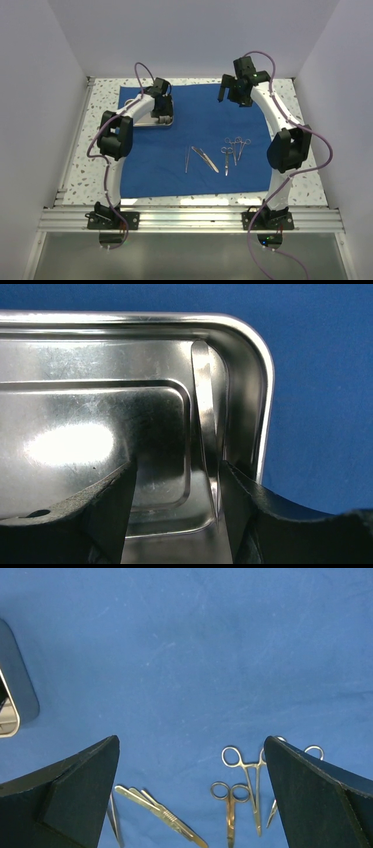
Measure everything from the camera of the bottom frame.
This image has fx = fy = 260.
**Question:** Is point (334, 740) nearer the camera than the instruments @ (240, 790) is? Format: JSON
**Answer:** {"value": true}

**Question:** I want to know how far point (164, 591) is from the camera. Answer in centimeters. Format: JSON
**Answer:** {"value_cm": 27.9}

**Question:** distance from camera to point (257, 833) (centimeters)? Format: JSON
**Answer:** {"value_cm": 34.6}

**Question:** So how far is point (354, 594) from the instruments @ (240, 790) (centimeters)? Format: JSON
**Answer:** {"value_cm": 25.4}

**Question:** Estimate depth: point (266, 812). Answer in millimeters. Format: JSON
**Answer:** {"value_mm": 333}

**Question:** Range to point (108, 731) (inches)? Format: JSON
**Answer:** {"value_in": 13.7}

